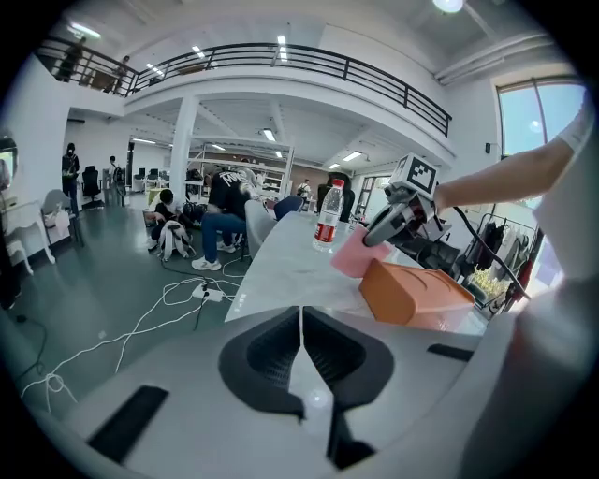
The 3D distance between the point at x=357, y=306 and the point at x=410, y=144 comes to 133.1 in.
The distance from the camera to the point at x=398, y=170 is 9.2 in.
Along the depth axis, the point at x=234, y=128 lies beyond the point at x=410, y=144 by 59.5 in.
